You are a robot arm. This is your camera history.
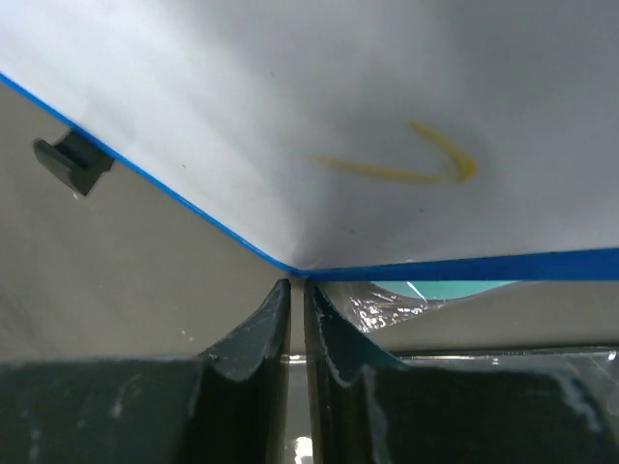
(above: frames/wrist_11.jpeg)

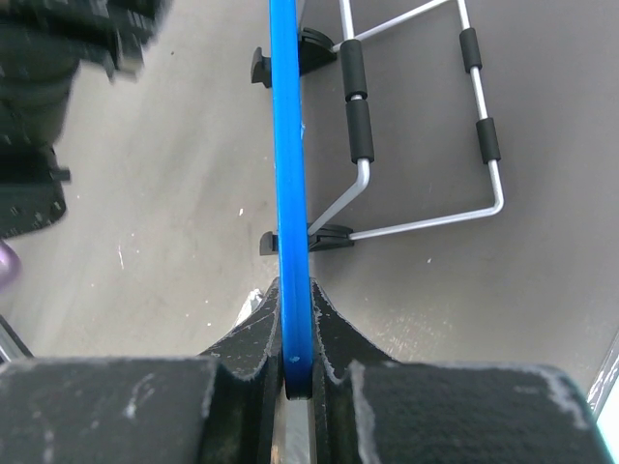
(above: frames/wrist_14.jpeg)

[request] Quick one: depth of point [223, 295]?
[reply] Close to 34.0 cm.
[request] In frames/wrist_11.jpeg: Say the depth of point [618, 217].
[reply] I'd estimate 10.1 cm.
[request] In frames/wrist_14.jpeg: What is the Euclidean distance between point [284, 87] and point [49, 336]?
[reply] roughly 55.5 cm
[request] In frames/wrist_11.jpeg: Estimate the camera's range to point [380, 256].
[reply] Its depth is about 13.3 cm.
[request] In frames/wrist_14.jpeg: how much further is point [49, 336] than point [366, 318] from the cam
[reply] It's 22.5 cm farther away.
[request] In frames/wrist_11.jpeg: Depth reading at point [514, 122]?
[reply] Approximately 9.9 cm.
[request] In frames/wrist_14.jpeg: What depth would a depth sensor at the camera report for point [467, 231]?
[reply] The camera is 23.9 cm from point [467, 231].
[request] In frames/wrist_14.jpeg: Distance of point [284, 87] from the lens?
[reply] About 8.6 cm from the camera.
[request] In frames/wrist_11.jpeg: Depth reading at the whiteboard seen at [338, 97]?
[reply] I'd say 11.1 cm.
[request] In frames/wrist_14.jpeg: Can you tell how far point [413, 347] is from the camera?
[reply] That's 25.0 cm.
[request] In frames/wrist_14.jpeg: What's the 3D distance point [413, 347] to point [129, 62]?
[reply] Estimated: 22.7 cm.
